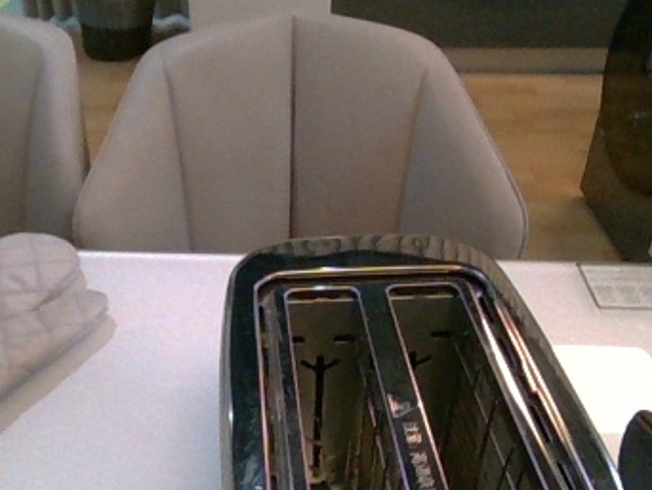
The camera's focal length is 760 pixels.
the spot at (x=279, y=216) observed depth: 918 mm.
d(the toaster at (x=426, y=464), the spot at (x=20, y=456)): 354 mm.
3D distance between the spot at (x=142, y=113) and the spot at (x=365, y=220): 288 mm.
the spot at (x=365, y=220) distance from lens: 915 mm.
the spot at (x=132, y=288) ↔ the spot at (x=307, y=33) distance: 375 mm.
